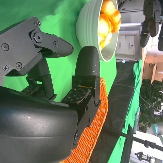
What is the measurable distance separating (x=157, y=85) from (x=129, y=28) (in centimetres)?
273.2

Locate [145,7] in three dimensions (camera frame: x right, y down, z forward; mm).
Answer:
(168, -194, 347)

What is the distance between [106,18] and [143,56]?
6.389 feet

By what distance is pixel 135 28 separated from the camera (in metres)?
2.035

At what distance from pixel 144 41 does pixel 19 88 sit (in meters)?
0.359

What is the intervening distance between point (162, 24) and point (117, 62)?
102.0 cm

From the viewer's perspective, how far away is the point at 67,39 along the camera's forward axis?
1.233 feet

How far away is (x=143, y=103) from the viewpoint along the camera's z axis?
158.67 inches

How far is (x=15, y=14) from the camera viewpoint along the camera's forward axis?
0.237 m

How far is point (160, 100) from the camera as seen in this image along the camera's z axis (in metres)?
4.166

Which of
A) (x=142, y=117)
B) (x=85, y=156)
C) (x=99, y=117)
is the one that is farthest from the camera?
(x=142, y=117)

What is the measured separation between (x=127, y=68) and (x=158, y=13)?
994 millimetres

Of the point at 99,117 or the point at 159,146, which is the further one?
the point at 159,146

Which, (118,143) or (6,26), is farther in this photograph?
(118,143)

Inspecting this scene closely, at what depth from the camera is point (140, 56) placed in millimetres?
2187

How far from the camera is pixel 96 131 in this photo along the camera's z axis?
48.7 centimetres

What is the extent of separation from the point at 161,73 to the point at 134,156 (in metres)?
1.650

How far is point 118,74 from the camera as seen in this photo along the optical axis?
1.262 meters

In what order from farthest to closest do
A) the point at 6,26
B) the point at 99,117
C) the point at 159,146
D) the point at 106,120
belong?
the point at 106,120 → the point at 159,146 → the point at 99,117 → the point at 6,26

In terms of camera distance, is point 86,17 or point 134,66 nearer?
point 86,17

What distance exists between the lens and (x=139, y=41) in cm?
203.8

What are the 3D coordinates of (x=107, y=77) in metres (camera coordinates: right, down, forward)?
(0.144, -0.022, 0.740)

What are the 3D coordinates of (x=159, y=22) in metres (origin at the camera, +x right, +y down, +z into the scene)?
(0.208, -0.159, 0.351)
